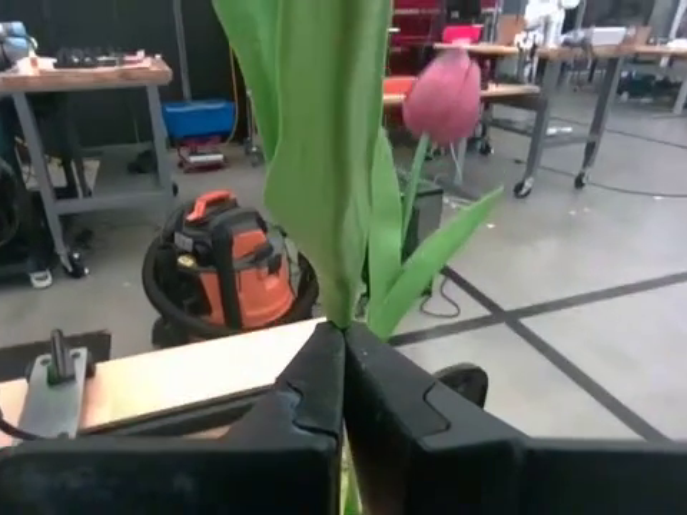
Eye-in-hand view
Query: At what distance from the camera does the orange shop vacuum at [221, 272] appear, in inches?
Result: Roughly 59.9in
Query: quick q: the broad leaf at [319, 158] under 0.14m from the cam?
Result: Yes
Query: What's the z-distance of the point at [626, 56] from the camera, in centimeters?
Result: Roughly 336.0cm
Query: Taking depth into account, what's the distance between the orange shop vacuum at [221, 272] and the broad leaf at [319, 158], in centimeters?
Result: Roughly 149.1cm
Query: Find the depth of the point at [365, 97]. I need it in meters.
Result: Roughly 0.087m
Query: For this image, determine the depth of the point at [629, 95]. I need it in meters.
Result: Roughly 6.575m
